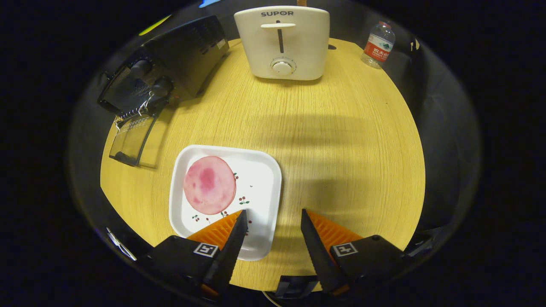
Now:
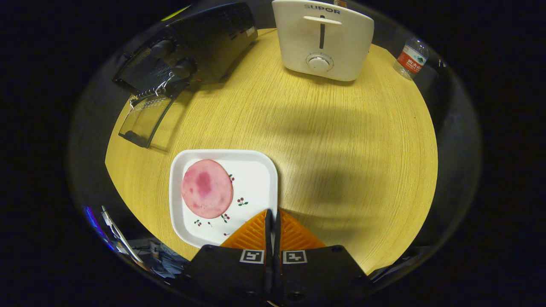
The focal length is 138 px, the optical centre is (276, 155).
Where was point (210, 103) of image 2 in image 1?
[190, 119]
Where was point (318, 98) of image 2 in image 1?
[287, 100]
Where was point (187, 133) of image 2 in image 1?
[172, 149]
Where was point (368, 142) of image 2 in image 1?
[341, 133]
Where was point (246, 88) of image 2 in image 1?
[220, 100]
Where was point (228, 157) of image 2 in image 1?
moved
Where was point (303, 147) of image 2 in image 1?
[279, 147]
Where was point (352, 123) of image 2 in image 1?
[323, 118]
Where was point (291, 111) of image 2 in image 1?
[264, 116]
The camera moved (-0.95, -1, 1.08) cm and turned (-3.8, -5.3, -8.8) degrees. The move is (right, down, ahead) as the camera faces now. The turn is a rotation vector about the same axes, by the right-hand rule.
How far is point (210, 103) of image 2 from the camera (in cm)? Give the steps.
In image 1: (190, 119)
Lens distortion: too large to triangulate
Estimated depth ≈ 19.2 cm
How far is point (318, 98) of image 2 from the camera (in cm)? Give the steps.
In image 1: (287, 100)
Lens distortion: too large to triangulate
Estimated depth ≈ 16.4 cm
